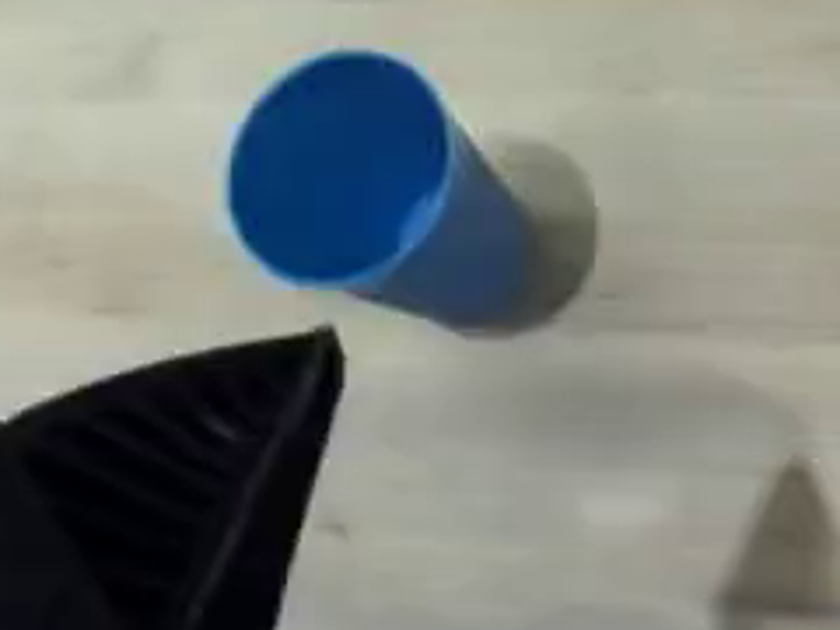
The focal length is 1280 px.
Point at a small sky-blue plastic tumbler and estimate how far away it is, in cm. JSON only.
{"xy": [372, 208], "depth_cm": 45.8}
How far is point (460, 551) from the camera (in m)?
0.452
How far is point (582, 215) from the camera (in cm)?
47.4
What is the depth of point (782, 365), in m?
0.439
